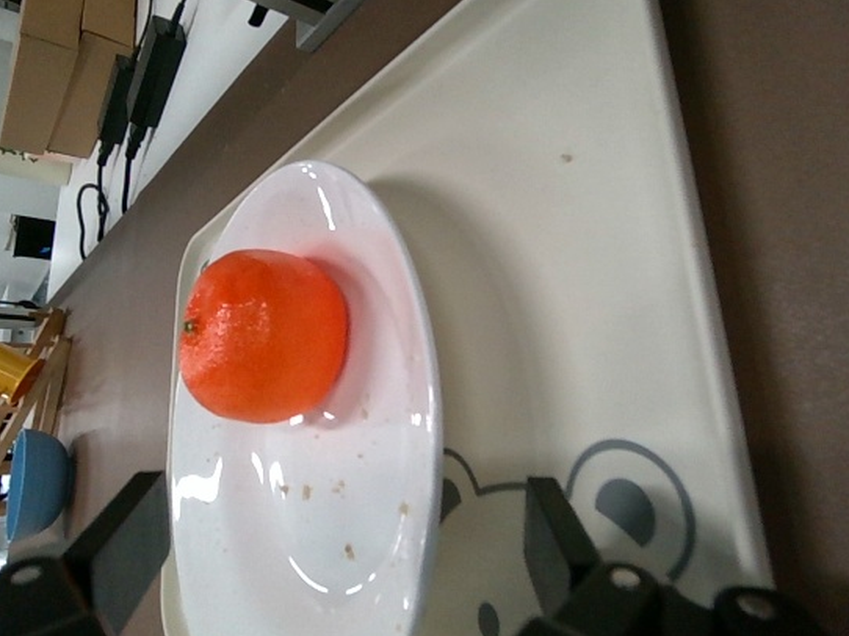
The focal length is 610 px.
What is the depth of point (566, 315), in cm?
17.2
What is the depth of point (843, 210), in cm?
12.1
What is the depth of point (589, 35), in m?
0.179
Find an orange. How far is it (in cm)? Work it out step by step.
Position in the image: (267, 336)
Edge pixels: (251, 422), (279, 252)
Apparent size = sqrt((279 - 251)**2 + (422 - 252)**2) = 172 px
Actual size ~ 6.9 cm
Depth = focal length * actual size / apparent size = 610 * 6.9 / 172 = 24.5 cm
